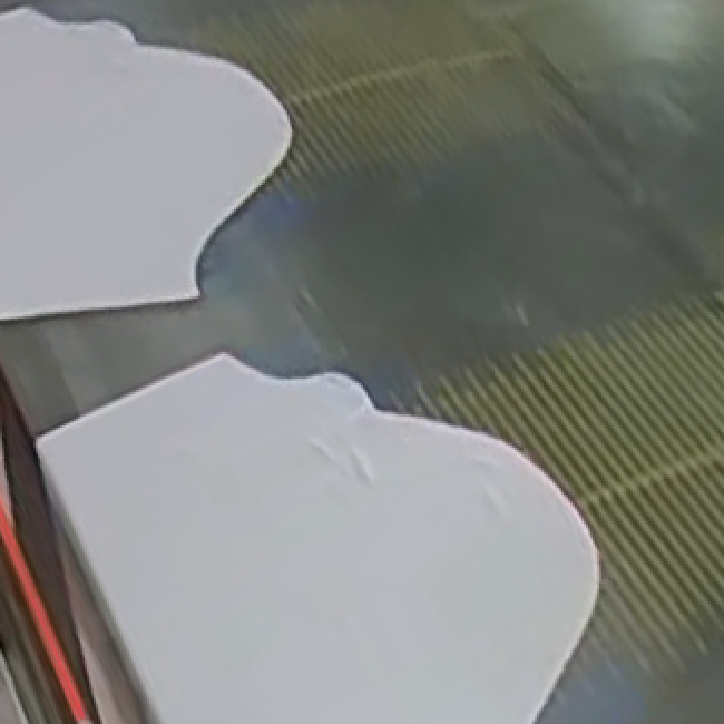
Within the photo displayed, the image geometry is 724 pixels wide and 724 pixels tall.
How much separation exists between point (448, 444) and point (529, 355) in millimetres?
106

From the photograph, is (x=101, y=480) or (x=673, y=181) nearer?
(x=101, y=480)

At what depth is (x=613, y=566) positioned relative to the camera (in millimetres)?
956

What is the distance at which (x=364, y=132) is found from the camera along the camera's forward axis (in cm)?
126.4

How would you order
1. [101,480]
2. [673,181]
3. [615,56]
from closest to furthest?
[101,480] → [673,181] → [615,56]

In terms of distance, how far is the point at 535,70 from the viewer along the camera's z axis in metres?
1.281

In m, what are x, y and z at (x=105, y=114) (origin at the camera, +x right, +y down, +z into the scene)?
(-0.218, -0.209, 1.305)

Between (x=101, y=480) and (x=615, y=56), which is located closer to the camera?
(x=101, y=480)

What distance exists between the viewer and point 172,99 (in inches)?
52.16

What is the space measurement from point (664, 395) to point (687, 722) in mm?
260

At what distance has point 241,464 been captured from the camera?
0.981 metres

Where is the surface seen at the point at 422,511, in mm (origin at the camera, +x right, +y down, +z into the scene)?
(39, 97, 974)

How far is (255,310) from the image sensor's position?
109.9cm

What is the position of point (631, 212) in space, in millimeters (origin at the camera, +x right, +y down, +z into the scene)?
(217, -119, 1215)

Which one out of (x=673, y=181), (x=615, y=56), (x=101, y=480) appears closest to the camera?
(x=101, y=480)

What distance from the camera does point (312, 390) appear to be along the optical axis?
1039mm

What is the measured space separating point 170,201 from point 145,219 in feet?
0.085

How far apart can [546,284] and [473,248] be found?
0.221 ft

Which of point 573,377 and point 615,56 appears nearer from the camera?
point 573,377

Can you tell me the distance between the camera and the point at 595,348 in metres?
1.076

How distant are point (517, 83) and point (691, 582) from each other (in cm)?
50.1

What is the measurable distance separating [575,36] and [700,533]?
0.688 meters

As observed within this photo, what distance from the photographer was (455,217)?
1.221m
